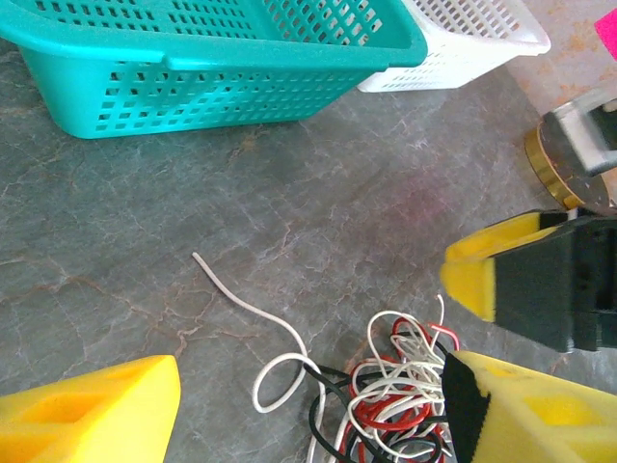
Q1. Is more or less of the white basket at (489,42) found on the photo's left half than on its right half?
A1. less

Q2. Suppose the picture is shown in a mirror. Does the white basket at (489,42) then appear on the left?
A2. yes

